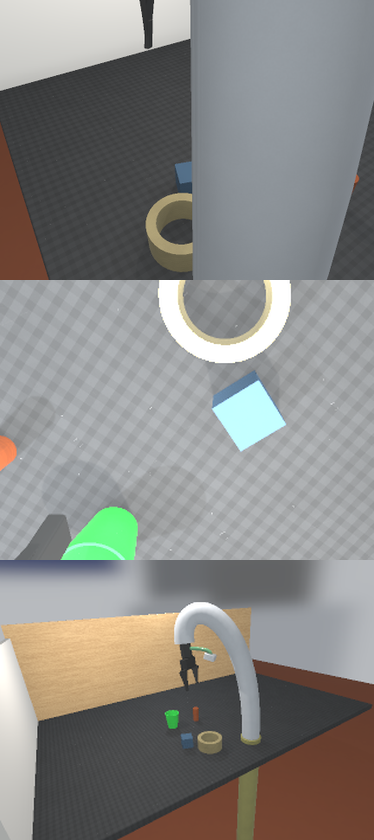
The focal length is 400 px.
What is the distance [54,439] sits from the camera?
16.63 inches

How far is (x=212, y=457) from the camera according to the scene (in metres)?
0.414

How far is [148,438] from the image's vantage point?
1.357 ft

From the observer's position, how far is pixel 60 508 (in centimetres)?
44.6

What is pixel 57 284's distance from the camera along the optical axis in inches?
14.83

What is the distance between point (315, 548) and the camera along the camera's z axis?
0.436m

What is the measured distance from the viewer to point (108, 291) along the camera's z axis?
14.73 inches
